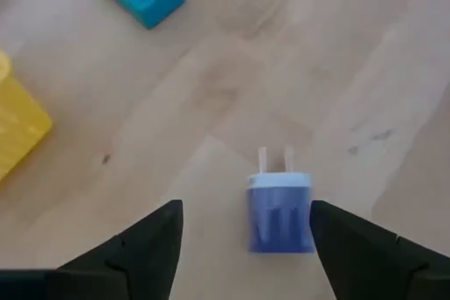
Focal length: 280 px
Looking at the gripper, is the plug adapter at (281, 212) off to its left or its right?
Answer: right
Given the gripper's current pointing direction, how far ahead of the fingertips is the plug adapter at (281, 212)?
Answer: 6 millimetres
